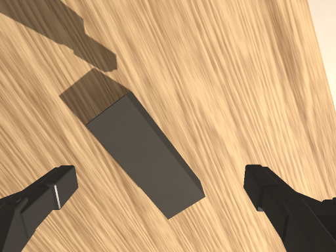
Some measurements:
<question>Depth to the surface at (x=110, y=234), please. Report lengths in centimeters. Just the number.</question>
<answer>21.3</answer>
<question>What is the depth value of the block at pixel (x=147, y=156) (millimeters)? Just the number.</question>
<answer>159</answer>
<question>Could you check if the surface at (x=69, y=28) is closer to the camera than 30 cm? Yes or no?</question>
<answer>yes</answer>
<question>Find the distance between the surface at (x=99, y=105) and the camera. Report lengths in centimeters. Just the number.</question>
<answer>17.5</answer>
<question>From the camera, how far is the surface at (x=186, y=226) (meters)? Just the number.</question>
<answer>0.212</answer>
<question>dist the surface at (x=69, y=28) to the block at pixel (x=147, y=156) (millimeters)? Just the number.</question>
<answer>122</answer>
